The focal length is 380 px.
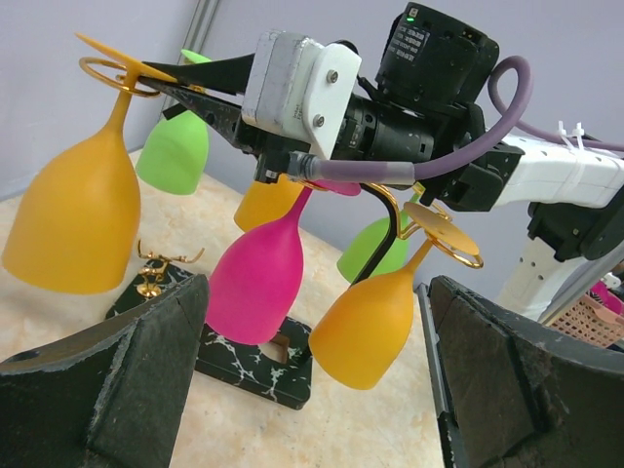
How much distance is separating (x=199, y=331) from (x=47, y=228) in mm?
179

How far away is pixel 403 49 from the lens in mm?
237

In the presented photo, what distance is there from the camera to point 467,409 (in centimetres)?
11.1

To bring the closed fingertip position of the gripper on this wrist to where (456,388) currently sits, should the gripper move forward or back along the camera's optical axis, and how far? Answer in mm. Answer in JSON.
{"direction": "back", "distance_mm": 30}

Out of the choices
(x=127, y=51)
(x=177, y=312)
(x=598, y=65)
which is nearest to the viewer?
(x=177, y=312)

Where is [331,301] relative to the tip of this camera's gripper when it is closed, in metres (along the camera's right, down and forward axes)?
(0.025, 0.107, 0.567)

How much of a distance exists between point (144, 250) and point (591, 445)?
1.944 feet

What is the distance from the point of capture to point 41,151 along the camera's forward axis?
0.574 metres

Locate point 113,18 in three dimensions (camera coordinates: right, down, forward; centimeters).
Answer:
(-30.8, -32.7, 56.9)

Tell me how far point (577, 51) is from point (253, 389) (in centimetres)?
80.9

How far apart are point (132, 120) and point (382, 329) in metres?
0.688

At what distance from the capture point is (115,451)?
8.3 centimetres

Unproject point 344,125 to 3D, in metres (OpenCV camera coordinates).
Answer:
(0.018, -0.070, 0.246)

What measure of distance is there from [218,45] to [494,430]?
0.889 m

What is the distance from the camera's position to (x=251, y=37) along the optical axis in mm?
796

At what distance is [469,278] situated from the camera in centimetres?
94.8

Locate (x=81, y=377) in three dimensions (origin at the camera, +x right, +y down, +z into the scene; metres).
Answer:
(-0.044, 0.027, 0.071)

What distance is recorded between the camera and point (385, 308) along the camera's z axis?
1.125 ft

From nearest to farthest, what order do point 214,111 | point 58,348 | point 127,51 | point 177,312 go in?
point 58,348 → point 177,312 → point 214,111 → point 127,51

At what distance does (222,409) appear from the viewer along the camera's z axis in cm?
42.7

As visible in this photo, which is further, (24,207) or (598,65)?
(598,65)

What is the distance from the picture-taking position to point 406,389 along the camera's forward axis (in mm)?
616

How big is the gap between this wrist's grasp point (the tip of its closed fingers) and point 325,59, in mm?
90

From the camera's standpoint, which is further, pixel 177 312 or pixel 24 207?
pixel 24 207

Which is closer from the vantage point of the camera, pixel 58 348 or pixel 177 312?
pixel 58 348

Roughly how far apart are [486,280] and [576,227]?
53.2 centimetres

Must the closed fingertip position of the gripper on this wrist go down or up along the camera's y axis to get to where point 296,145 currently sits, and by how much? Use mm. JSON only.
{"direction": "up", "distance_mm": 59}
